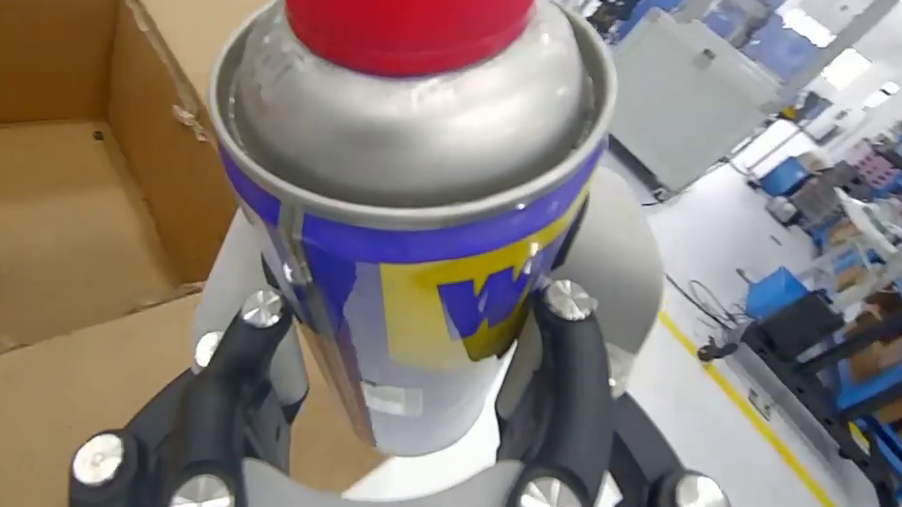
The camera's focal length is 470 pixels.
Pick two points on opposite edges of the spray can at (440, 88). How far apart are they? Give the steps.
Actual size ≈ 6.4 cm
Opposite edges: (214, 125), (608, 61)
Size in pixels = √((608 - 214)² + (125 - 61)²) = 399 px
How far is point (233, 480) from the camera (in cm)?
6.5
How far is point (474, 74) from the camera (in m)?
0.06
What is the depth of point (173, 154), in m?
0.39
